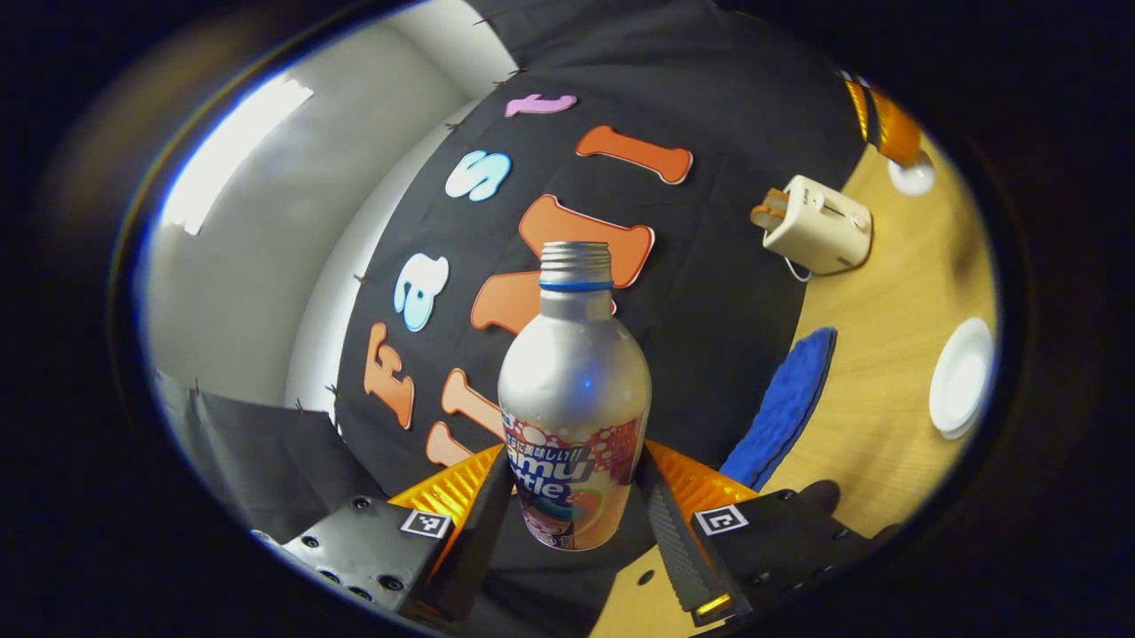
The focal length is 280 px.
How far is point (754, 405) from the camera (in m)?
0.412
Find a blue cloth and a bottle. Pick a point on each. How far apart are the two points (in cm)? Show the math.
Blue cloth: at (794, 391), depth ≈ 31.4 cm
Bottle: at (573, 391), depth ≈ 9.1 cm
Difference across the image ≈ 35.0 cm
Depth difference = 31.4 - 9.1 = 22.3 cm
Straight-line distance = √(difference across the image² + depth difference²) = √(35.0² + 22.3²) = 41.5 cm
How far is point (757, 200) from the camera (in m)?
0.468
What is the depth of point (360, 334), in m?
0.774
